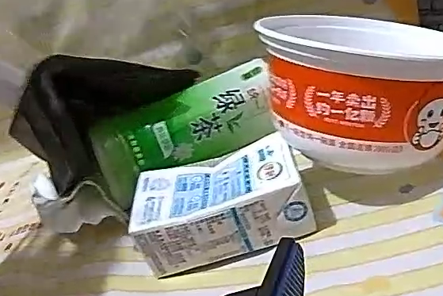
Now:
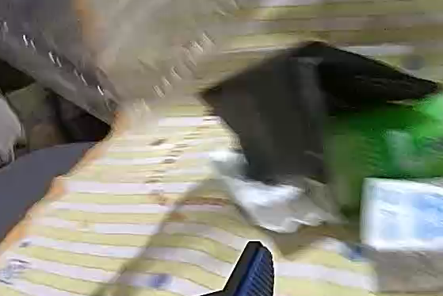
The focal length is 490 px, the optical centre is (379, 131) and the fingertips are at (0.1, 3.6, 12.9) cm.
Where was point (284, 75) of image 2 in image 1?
[34, 92]
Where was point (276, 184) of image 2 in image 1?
[66, 195]
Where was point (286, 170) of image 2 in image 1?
[66, 179]
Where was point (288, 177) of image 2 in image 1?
[71, 185]
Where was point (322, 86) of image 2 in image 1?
[61, 94]
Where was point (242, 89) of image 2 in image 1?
[20, 115]
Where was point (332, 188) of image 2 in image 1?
[108, 188]
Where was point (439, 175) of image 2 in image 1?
[210, 156]
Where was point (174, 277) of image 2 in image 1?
out of view
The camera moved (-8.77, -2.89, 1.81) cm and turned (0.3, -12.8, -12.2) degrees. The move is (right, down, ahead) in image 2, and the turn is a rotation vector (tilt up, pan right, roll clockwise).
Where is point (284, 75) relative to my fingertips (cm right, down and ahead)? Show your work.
Same point in image 1: (34, 92)
Lens distortion: too large to triangulate
Estimated depth ≈ 26.8 cm
Right of the camera = (x - centre x) × depth / focal length = (284 - 379) × 26.8 / 490 = -5.2 cm
Down from the camera = (y - centre y) × depth / focal length = (75 - 131) × 26.8 / 490 = -3.1 cm
From the fingertips = (right, down, depth) - fingertips = (-5.2, -3.1, 26.8) - (0.1, 3.6, 12.9) = (-5.3, -6.7, 13.9) cm
Would the fingertips close on that exact spot? no
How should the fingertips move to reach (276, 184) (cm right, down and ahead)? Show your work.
Same point in image 1: (66, 195)
Lens distortion: too large to triangulate
Estimated depth ≈ 32.0 cm
Right of the camera ≈ -6.9 cm
Down from the camera ≈ 3.5 cm
From the fingertips = (right, down, depth) - fingertips = (-6.9, 3.5, 32.0) - (0.1, 3.6, 12.9) = (-7.0, -0.1, 19.1) cm
Would the fingertips close on that exact spot? no
